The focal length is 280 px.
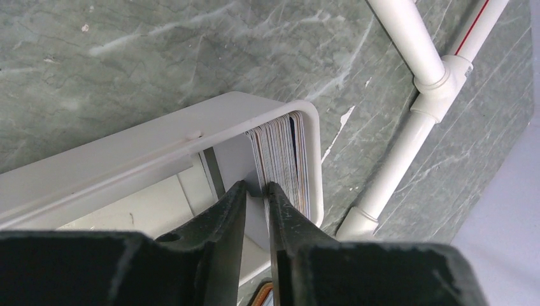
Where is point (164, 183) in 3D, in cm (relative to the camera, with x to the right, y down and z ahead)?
(-6.5, 1.8, 17.0)

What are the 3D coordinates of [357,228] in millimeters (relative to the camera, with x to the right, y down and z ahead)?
(96, 81, 299)

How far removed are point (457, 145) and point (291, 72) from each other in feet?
1.214

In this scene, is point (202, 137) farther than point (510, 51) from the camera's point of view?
No

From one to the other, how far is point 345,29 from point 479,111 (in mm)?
352

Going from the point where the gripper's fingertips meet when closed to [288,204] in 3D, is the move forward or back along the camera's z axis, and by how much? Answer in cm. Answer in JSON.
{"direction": "back", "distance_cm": 4.3}

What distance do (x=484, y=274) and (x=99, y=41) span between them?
0.850m

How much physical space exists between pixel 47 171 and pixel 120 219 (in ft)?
0.179

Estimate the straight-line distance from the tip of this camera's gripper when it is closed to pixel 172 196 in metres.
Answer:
0.063

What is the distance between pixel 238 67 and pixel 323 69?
74 mm

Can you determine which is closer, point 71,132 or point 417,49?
point 71,132

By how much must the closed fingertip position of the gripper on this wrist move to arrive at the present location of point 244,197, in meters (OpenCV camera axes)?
(-0.005, 0.002, -0.026)

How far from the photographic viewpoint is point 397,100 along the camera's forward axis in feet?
0.935

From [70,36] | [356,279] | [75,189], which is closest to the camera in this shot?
[356,279]

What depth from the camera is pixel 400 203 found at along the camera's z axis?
39.7cm

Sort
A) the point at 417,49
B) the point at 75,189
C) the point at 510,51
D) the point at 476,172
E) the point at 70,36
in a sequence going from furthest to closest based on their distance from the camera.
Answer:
the point at 476,172 → the point at 510,51 → the point at 417,49 → the point at 70,36 → the point at 75,189

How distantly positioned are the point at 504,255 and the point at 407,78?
0.618 meters

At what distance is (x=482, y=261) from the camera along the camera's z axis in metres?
0.652

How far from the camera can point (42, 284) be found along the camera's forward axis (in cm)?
3.0

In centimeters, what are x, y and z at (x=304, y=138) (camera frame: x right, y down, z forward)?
(1.9, -0.9, 14.6)

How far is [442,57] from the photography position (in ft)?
0.943

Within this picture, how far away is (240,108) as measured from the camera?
0.464ft

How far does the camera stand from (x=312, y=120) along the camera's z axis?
0.143 metres

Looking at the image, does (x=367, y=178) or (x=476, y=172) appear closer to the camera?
(x=367, y=178)

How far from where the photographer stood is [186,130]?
0.420 ft

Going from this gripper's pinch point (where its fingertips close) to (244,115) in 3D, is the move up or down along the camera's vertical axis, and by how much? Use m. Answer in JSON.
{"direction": "up", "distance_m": 0.036}

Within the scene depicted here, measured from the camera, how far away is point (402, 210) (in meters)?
0.410
